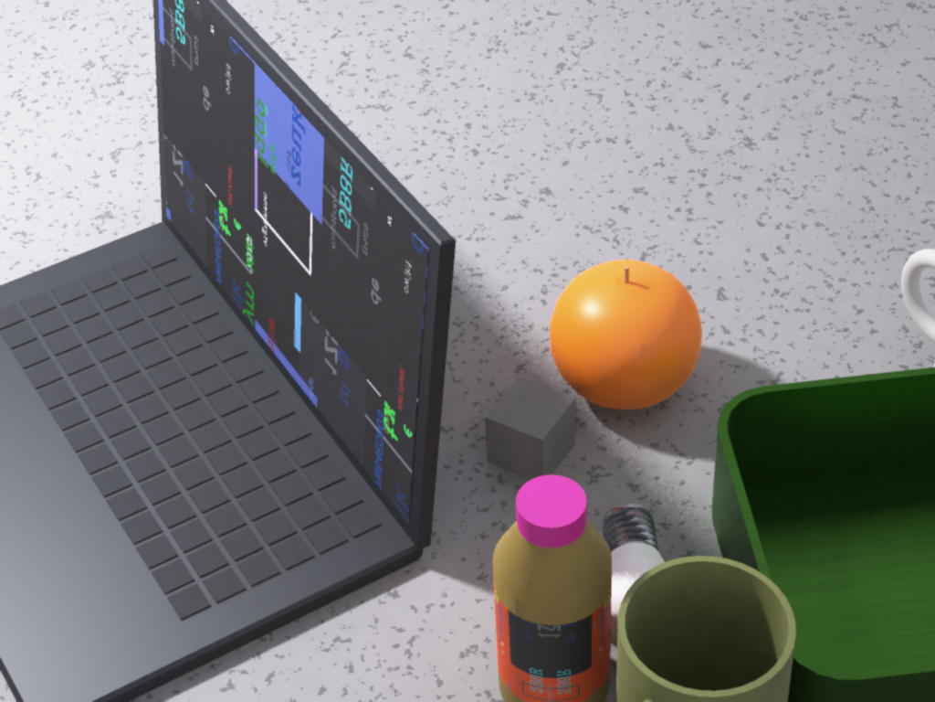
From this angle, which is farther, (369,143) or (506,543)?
(369,143)

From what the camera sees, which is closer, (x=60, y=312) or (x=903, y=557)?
(x=903, y=557)

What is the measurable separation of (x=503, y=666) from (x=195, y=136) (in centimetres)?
35.9

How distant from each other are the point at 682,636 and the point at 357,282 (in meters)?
0.228

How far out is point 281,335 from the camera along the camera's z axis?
3.293ft

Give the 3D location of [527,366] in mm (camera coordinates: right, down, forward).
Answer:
(33, 9, 1034)

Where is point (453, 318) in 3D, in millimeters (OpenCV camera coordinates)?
(-8, -19, 1066)

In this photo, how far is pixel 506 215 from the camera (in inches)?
44.53

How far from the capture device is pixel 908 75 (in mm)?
1217

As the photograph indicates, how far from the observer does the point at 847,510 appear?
3.099 ft

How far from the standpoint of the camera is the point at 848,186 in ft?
3.732

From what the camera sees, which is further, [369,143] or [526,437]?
[369,143]

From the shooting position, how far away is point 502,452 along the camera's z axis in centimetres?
97.1

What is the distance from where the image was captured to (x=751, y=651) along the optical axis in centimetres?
82.5

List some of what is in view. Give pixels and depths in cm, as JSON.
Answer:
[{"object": "laptop", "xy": [218, 387], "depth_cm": 101.5}, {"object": "block", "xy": [530, 430], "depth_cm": 95.2}]

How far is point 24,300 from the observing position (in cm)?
107.4

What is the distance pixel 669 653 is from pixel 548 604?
0.075 metres

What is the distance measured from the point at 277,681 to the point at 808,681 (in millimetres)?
252
